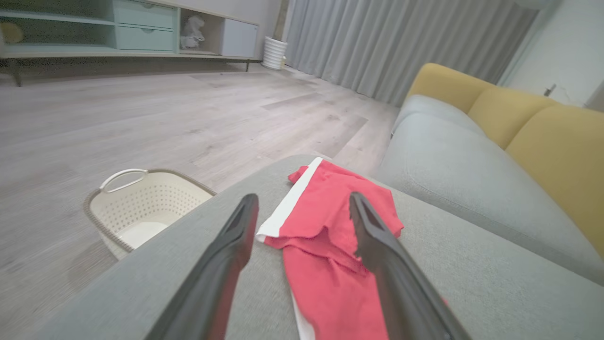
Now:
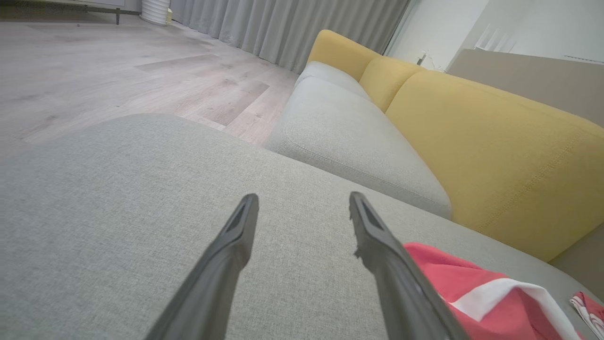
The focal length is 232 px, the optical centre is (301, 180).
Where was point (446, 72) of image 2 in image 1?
[587, 106]
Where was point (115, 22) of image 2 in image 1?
[245, 70]
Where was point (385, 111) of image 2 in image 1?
[505, 148]
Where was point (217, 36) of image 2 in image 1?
[320, 75]
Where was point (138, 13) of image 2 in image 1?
[260, 61]
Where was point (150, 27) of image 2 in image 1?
[269, 72]
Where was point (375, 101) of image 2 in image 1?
[491, 137]
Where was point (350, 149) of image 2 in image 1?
[478, 194]
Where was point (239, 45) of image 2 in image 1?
[339, 82]
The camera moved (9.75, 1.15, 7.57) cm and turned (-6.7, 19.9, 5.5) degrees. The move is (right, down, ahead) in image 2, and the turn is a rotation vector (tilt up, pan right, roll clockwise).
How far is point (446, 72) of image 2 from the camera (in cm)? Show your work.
In image 1: (587, 106)
Lens distortion: too large to triangulate
Estimated depth ≈ 160.7 cm
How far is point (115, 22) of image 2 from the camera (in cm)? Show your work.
In image 1: (245, 70)
Lens distortion: too large to triangulate
Estimated depth ≈ 202.9 cm
